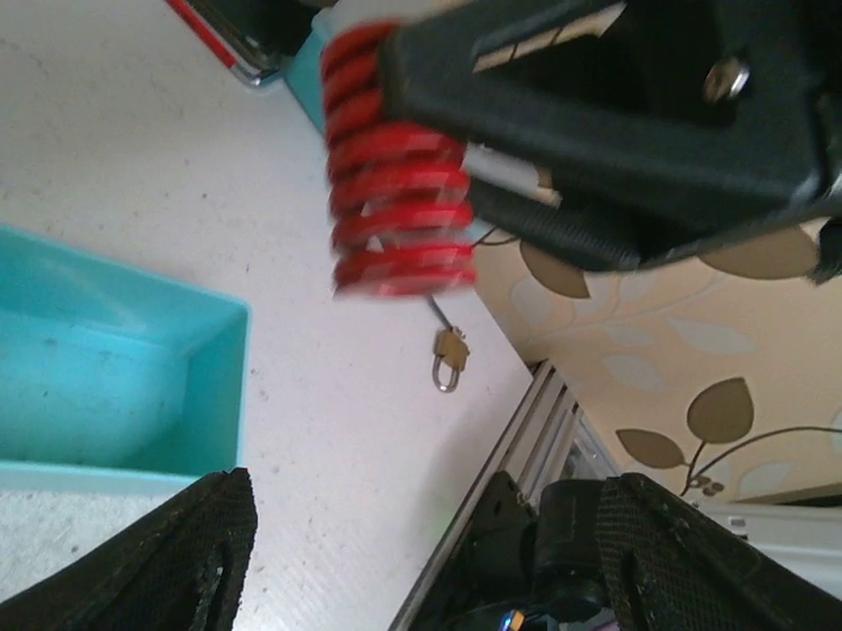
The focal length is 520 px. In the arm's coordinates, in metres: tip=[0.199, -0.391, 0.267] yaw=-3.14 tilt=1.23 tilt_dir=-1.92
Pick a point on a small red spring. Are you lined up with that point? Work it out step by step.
Small red spring: at (401, 210)
Where the gripper would land if lowered vertically: (66, 623)
Error right in the picture ≈ -0.027 m, ignoring height (the point only appears right of the landing spot because of the viewpoint)
Error up in the picture ≈ 0.043 m
Picture right, in the arm's axes = (cos(yaw), sin(yaw)) = (cos(-3.14), sin(-3.14)) = (-1.000, -0.002)
Picture up, in the arm's axes = (-sin(yaw), cos(yaw)) = (0.002, -1.000)
Move = error right × picture right + error up × picture up = -0.027 × (-1.000, -0.002) + 0.043 × (0.002, -1.000) = (0.027, -0.043) m
Target = tip + move = (0.199, -0.391) + (0.027, -0.043) = (0.226, -0.434) m
Length of the move = √(0.027² + (-0.043)²) = 0.051 m
Lined up (within 0.02 m)? 0.051 ≥ 0.02, so no
